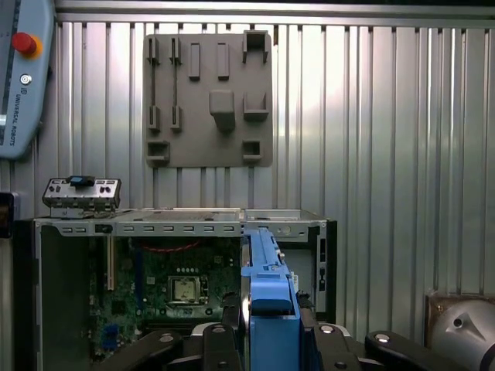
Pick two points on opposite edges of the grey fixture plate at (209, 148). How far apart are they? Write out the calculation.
Real size ≈ 21.8 cm
Opposite edges: (208, 33), (208, 166)
Size in pixels = 166 − 33 = 133 px
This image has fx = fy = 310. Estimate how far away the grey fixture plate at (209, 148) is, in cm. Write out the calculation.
Depth = focal length × real size / size in pixels = 310 × 21.8 / 133 = 50.8 cm
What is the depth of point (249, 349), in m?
0.126
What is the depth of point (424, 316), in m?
0.520
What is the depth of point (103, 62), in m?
0.503
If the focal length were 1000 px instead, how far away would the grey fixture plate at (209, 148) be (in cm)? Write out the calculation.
Depth = focal length × real size / size in pixels = 1000 × 21.8 / 133 = 163.9 cm
